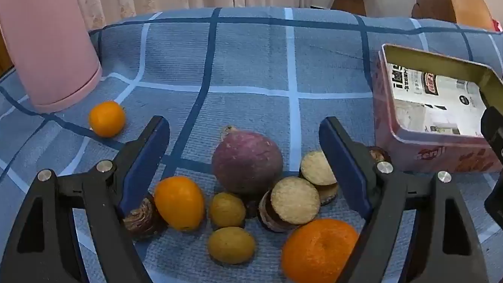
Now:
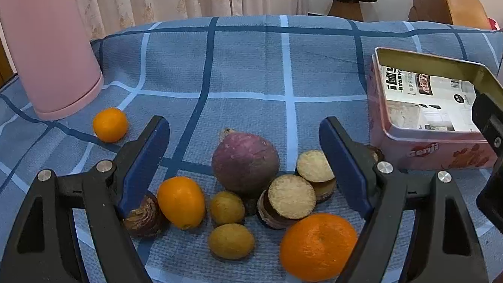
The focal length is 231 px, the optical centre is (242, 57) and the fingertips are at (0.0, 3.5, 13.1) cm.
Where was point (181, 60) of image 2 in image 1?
[181, 51]
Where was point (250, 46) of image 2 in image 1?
[254, 39]
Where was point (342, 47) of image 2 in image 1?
[347, 42]
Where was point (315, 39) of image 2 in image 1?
[320, 33]
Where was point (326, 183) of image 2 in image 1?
[331, 186]
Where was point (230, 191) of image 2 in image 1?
[230, 192]
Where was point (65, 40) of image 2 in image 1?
[64, 29]
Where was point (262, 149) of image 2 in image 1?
[265, 150]
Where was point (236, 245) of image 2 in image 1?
[236, 250]
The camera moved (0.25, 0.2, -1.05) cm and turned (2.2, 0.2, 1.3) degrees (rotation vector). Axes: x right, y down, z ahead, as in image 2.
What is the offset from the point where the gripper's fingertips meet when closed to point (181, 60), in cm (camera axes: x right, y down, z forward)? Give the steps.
In image 1: (181, 51)
Lens distortion: small
With the camera's turn undone = (181, 51) rotated by (-2.2, -0.2, -1.3) degrees = (180, 61)
Parallax in x = 180 - 181 = -1 px, too small to triangulate
Estimated depth ≈ 31.7 cm
Right of the camera ≈ -8.6 cm
Down from the camera ≈ 0.4 cm
Offset = (right, down, depth) - fingertips = (-8.6, 0.4, 31.7) - (0.0, 3.5, 13.1) = (-8.6, -3.1, 18.6) cm
Between the fingers? no
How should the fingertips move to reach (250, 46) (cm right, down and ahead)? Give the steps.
In image 1: (254, 39)
Lens distortion: small
With the camera's turn undone = (254, 39) rotated by (-2.2, -0.2, -1.3) degrees = (253, 48)
Parallax in x = 253 - 250 = 3 px, too small to triangulate
Estimated depth ≈ 31.5 cm
Right of the camera = (x - centre x) * depth / focal length = (250 - 242) * 31.5 / 231 = 1.1 cm
Down from the camera = (y - centre y) * depth / focal length = (46 - 57) * 31.5 / 231 = -1.5 cm
Offset = (right, down, depth) - fingertips = (1.1, -1.5, 31.5) - (0.0, 3.5, 13.1) = (1.1, -5.0, 18.4) cm
Between the fingers? no
